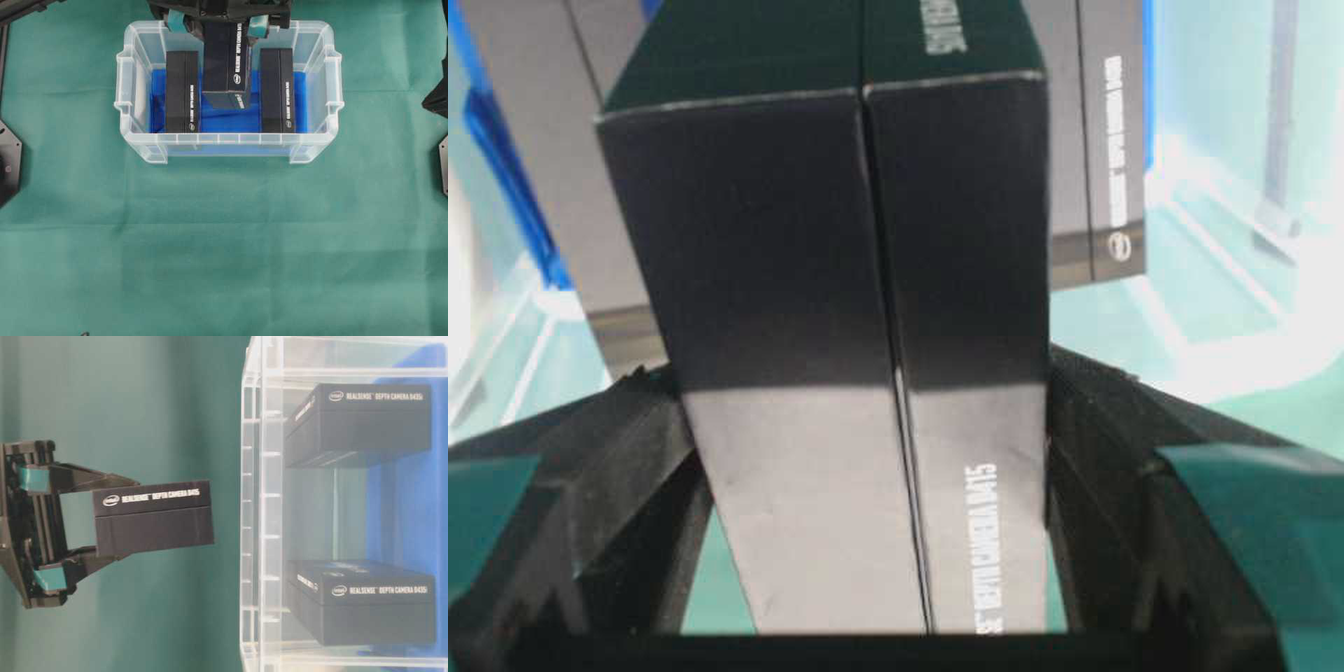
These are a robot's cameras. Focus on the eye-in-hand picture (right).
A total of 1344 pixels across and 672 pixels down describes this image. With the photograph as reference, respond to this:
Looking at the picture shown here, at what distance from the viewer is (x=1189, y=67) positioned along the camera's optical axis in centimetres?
36.7

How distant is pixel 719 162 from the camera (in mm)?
104

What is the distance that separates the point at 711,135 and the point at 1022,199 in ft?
0.124

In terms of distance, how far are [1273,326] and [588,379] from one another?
0.283 meters

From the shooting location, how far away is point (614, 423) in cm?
10.6

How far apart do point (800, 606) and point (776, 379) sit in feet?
0.169

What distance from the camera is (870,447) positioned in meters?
0.133

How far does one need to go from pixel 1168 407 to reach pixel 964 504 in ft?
0.142

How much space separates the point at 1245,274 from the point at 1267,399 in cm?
21.4

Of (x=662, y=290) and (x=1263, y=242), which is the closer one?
(x=662, y=290)

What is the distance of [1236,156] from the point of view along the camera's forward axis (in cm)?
34.1

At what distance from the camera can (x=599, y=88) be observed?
0.280 meters

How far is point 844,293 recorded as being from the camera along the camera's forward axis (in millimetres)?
116

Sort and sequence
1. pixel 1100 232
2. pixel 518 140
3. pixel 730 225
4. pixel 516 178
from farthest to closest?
pixel 516 178, pixel 1100 232, pixel 518 140, pixel 730 225

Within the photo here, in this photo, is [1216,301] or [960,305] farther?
[1216,301]

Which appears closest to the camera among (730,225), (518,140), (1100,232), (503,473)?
(503,473)

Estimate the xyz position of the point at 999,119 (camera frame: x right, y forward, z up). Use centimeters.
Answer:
(1.3, 10.2, 2.4)

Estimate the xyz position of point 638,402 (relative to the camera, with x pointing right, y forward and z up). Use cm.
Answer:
(-3.2, 11.6, -0.9)

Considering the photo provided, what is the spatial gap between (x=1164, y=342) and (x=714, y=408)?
0.234 m

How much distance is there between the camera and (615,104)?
0.102 metres

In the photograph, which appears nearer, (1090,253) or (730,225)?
(730,225)

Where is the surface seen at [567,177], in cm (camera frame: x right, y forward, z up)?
(-10.4, 29.3, 5.0)

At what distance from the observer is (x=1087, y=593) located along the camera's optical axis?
0.410 ft
